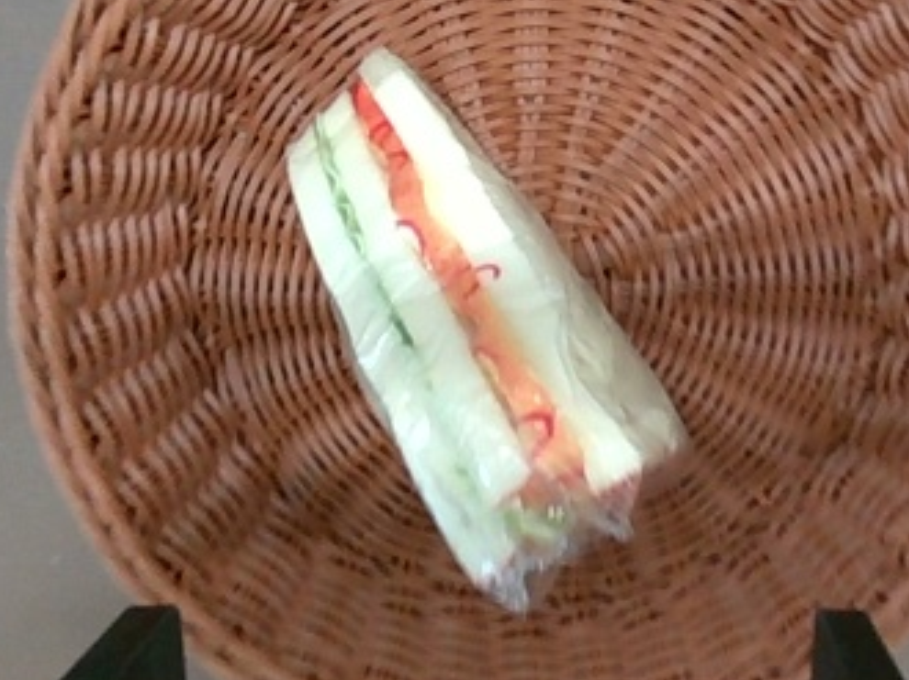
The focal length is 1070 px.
[request] How far must I translate sideways so my jaws align with the sandwich at x=480, y=326? Reply in plain English.
[reply] Centering the tool tip on the sandwich at x=480, y=326 calls for a sideways translation of 12 mm to the left.
[request] For the gripper to line up with the sandwich at x=480, y=326, what vertical move in the gripper frame is needed? Reply in plain English.
[reply] The gripper's vertical error to the sandwich at x=480, y=326, expressed in its own frame, is 28 mm up.
